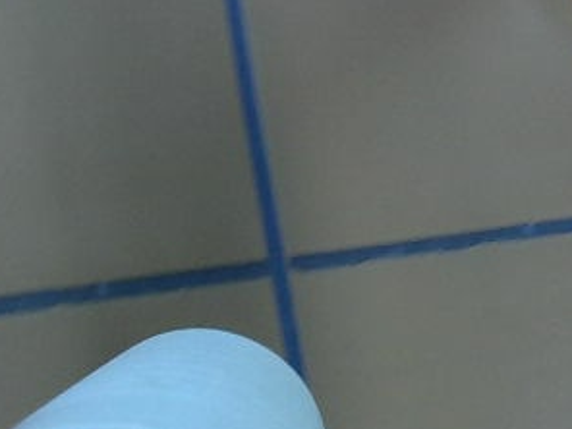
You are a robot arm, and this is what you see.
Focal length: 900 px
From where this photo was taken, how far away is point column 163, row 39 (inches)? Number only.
22
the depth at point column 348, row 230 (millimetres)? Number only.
564
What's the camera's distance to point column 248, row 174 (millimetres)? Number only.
554
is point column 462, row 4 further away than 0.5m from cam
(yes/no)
Yes.
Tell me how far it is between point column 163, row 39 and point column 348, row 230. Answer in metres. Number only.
0.17
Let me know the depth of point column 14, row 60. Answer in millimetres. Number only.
530
